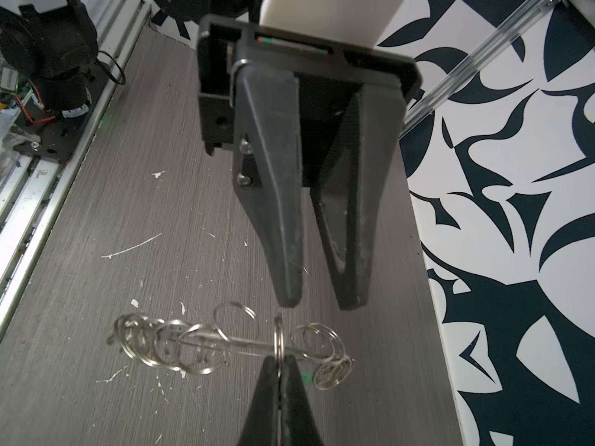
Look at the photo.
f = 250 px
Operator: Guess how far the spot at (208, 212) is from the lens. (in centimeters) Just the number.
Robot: 41.0
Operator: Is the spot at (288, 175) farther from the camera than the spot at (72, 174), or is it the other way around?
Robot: spot at (72, 174)
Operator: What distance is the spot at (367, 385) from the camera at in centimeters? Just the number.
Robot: 43.1
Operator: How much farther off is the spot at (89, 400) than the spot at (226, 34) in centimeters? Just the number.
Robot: 15.8
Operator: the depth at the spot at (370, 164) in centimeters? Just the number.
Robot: 9.7
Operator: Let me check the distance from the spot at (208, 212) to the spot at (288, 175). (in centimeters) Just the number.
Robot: 35.5
